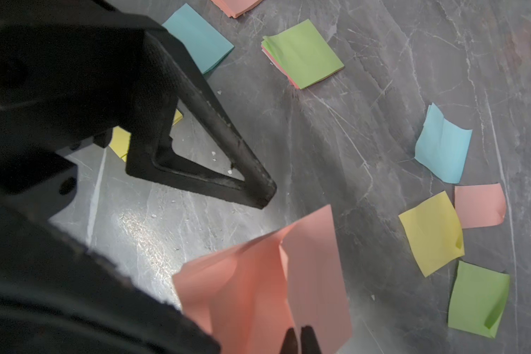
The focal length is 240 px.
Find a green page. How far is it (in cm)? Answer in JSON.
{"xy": [299, 49], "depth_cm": 29.5}
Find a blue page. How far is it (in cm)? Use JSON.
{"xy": [443, 142], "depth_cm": 30.7}
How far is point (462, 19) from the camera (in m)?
0.34
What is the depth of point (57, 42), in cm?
6.5
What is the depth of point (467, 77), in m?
0.33
